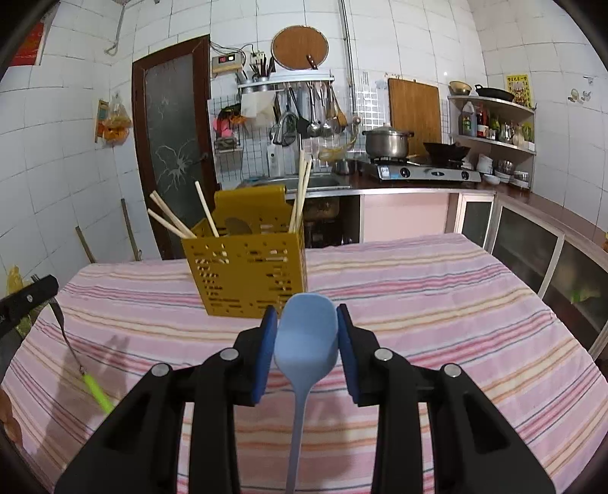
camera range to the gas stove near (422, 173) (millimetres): 1045
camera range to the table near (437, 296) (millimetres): 311
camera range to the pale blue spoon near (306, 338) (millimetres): 102
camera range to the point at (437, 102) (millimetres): 1287
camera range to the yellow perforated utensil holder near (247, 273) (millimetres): 284
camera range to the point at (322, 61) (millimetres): 1155
